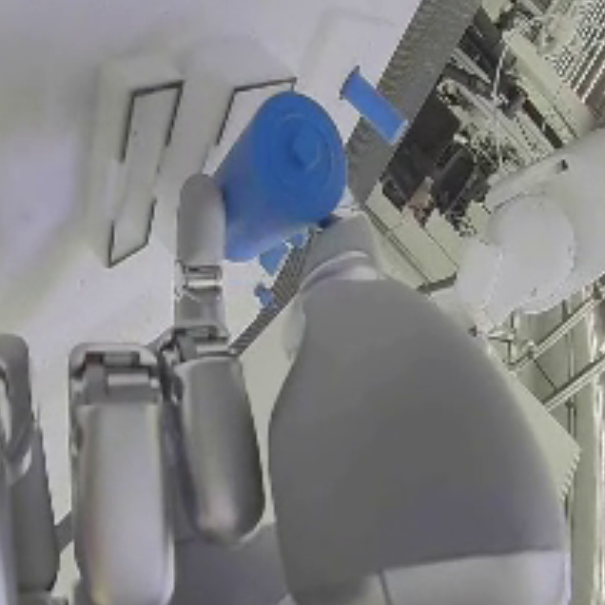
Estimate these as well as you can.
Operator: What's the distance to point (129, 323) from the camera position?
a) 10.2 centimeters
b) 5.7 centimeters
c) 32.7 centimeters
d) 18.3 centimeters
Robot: d
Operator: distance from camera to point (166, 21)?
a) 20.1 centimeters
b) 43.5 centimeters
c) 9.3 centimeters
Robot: c
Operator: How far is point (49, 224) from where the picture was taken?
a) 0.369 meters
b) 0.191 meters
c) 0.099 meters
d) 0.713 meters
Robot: c
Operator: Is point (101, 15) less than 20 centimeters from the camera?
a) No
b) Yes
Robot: b
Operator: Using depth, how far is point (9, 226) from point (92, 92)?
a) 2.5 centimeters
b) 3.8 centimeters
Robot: b
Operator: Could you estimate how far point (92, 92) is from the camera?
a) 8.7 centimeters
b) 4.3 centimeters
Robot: a
